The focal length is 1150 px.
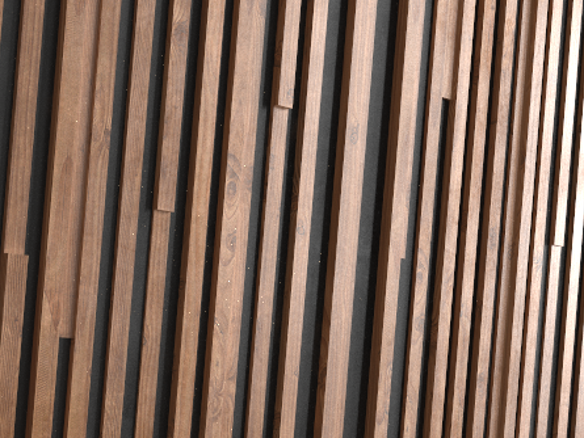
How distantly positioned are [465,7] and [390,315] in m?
0.89

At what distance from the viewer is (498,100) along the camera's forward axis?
3.31 meters

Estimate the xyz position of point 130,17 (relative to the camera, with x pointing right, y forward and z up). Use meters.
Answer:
(-0.35, 2.65, 0.44)

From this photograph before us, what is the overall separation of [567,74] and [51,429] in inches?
75.1

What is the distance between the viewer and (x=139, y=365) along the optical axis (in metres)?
2.62

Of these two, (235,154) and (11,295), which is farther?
(235,154)

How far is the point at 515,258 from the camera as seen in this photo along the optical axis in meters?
3.33

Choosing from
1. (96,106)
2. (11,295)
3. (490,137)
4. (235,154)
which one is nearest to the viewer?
(11,295)

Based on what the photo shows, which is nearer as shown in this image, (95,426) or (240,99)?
(95,426)

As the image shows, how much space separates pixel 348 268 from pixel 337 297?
0.09 metres

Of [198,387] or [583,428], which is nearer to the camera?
[198,387]

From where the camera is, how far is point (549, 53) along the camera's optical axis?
136 inches

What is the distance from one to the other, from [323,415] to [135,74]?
940 millimetres

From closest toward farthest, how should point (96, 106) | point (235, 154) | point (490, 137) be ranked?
point (96, 106), point (235, 154), point (490, 137)

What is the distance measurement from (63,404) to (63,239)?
35cm

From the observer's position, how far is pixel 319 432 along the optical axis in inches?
113

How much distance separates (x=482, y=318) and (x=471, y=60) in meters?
0.73

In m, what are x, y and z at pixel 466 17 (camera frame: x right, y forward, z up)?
(0.49, 3.23, 0.55)

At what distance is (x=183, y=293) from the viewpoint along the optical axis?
267 centimetres

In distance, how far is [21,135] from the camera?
2.47 m

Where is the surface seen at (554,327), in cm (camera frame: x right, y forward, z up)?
(80, 344, -33)

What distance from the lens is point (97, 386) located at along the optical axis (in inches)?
100

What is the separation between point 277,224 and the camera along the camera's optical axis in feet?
9.32
